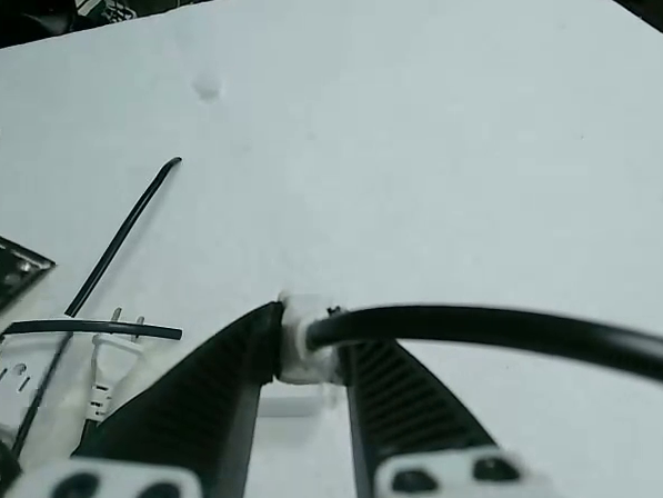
[INFO] the point at (x=375, y=247) to the held plug at (x=298, y=359) straight line (cm): 16.6
[INFO] distance from camera to the white block at (x=294, y=400) (cm): 22.4
[INFO] the held plug at (x=298, y=359) camera range (cm): 12.2
[INFO] the point at (x=379, y=428) vs the point at (x=444, y=126) nearer camera: point at (x=379, y=428)
[INFO] greater camera distance (the point at (x=290, y=93), the point at (x=375, y=247)): point at (x=290, y=93)
[INFO] depth to the point at (x=107, y=138) (cm): 32.3
[INFO] the point at (x=156, y=324) depth from viewpoint (cm): 25.6
